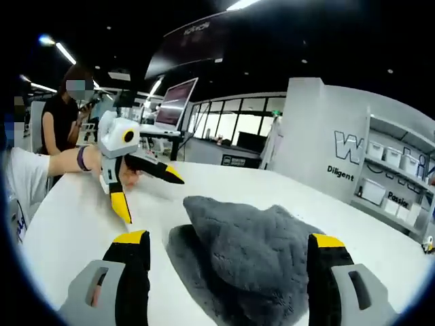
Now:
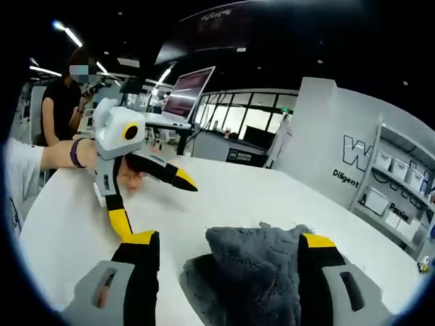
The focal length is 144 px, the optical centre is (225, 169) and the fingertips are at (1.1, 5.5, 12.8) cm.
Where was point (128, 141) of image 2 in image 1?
[127, 143]
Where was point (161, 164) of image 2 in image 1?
[153, 162]
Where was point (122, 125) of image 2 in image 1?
[121, 130]
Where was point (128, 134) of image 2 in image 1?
[127, 138]
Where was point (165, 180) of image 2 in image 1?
[157, 176]
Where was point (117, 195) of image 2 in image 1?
[119, 183]
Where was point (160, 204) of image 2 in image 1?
[154, 196]
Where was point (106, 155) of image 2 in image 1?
[109, 154]
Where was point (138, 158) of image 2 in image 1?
[135, 158]
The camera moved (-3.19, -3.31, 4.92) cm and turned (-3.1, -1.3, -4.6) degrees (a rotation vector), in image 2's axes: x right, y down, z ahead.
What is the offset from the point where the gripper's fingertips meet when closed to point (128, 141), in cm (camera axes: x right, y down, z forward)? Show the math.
In image 1: (127, 143)
Lens distortion: too large to triangulate
Depth ≈ 15.7 cm
Right of the camera ≈ -12.8 cm
Down from the camera ≈ -3.7 cm
Offset = (right, down, depth) - fingertips = (-12.8, -3.7, 15.7) - (1.1, 5.5, 12.8) = (-13.9, -9.2, 2.9) cm
Would the fingertips close on that exact spot? no
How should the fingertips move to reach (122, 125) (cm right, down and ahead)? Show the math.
In image 1: (121, 130)
Lens distortion: too large to triangulate
Depth ≈ 13.5 cm
Right of the camera ≈ -12.5 cm
Down from the camera ≈ -5.3 cm
Offset = (right, down, depth) - fingertips = (-12.5, -5.3, 13.5) - (1.1, 5.5, 12.8) = (-13.6, -10.8, 0.7) cm
Would the fingertips close on that exact spot? no
